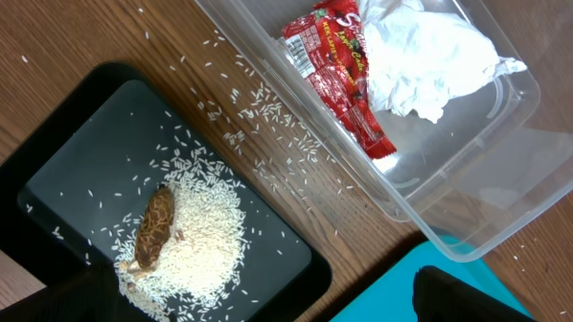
> Which is closest to the gripper fingers — the red wrapper seen at (325, 37) or the black tray seen at (288, 278)?
the red wrapper
